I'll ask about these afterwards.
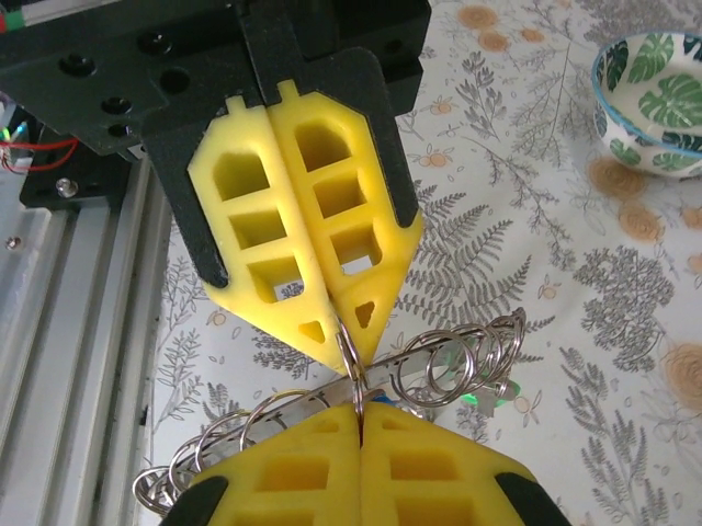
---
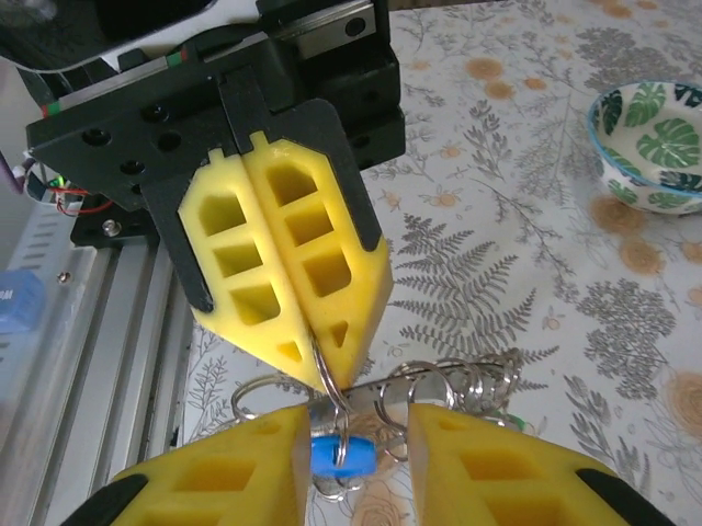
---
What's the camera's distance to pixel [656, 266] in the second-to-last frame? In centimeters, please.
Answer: 27.2 centimetres.
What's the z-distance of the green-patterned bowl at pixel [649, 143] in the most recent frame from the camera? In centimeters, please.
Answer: 34.8 centimetres.
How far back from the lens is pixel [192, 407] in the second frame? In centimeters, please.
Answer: 26.2 centimetres.
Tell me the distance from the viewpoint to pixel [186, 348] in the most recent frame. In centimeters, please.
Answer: 29.0 centimetres.
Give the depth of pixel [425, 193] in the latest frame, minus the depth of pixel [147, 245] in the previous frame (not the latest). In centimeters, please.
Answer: 5.9 centimetres.
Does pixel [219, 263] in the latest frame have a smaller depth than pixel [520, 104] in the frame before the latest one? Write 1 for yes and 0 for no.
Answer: 1
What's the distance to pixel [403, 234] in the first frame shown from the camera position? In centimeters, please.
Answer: 9.6 centimetres.
